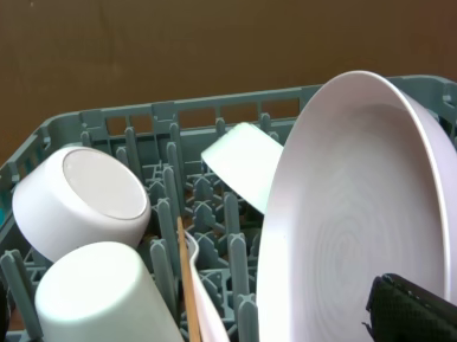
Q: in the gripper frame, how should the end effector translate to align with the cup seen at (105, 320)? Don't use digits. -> left thirty-seven millimetres / down seventy millimetres
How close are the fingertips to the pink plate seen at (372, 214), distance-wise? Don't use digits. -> one hundred forty-six millimetres
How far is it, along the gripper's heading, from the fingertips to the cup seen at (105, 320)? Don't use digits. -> fifty-four millimetres
